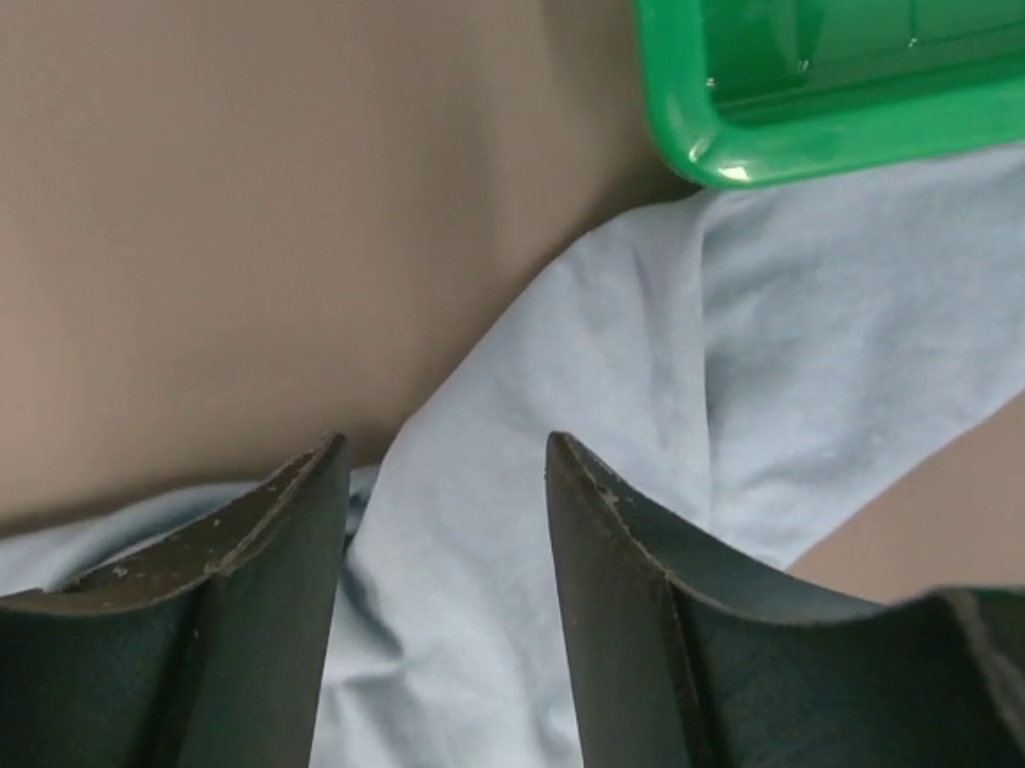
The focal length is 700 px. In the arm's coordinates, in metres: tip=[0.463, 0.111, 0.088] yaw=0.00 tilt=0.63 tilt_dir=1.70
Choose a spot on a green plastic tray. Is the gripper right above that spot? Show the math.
Green plastic tray: pixel (814, 45)
Spot straight below the gripper: (464, 378)
Gap right in the image ≈ 0.090 m
Gap up in the image ≈ 0.090 m
Image right, in the arm's axes = (cos(yaw), sin(yaw)) = (cos(0.00), sin(0.00)) = (1.000, 0.000)
Image up, in the arm's axes = (-sin(yaw), cos(yaw)) = (0.000, 1.000)
Move = gap right × image right + gap up × image up = 0.090 × (1.000, 0.000) + 0.090 × (0.000, 1.000) = (0.090, 0.090) m
New position = tip + move = (0.463, 0.111) + (0.090, 0.090) = (0.553, 0.201) m
Distance to move = √(0.090² + 0.090²) = 0.127 m
Lined up (within 0.02 m)? 0.127 ≥ 0.02, so no
